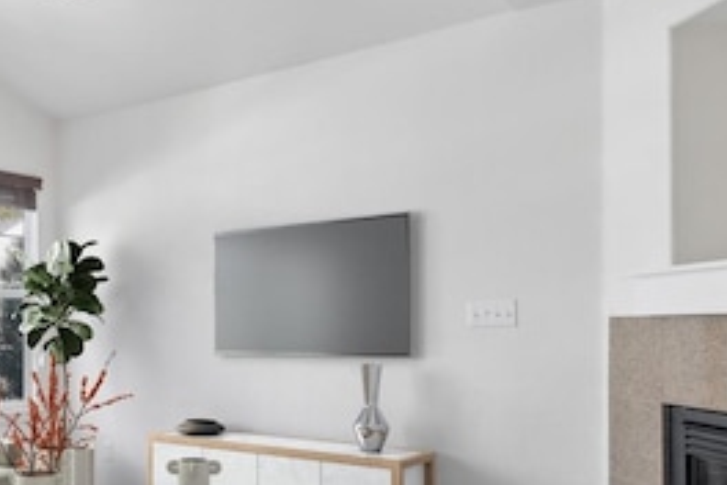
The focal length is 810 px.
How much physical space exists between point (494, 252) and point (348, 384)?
1.02 meters

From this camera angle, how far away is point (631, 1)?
3.72m

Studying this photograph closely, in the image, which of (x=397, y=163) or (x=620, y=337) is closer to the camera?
(x=620, y=337)

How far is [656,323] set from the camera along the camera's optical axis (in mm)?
3370

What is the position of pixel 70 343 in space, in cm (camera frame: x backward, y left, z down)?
(-476, 182, 61)

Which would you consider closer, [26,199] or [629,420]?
[629,420]

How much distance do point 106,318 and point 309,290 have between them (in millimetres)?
1712

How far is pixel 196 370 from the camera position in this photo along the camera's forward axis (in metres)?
4.89

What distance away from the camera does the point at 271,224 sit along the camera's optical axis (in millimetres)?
4710

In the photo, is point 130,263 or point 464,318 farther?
point 130,263

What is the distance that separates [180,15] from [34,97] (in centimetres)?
163

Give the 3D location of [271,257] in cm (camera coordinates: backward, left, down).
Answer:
(-461, 54, 9)

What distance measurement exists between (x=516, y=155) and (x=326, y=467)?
171 cm

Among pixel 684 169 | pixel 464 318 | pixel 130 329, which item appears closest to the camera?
pixel 684 169

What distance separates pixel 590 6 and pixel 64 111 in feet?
11.2

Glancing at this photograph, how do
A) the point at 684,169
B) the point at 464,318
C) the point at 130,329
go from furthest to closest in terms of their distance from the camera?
the point at 130,329, the point at 464,318, the point at 684,169

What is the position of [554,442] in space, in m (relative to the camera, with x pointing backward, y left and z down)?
(-3.79, -0.84, 0.91)

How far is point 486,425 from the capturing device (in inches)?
156

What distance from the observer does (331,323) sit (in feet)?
14.3

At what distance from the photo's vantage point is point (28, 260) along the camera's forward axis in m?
5.48

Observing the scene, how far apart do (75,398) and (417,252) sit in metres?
2.64

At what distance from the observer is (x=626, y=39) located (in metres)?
3.73

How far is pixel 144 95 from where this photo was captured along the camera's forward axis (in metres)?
5.21
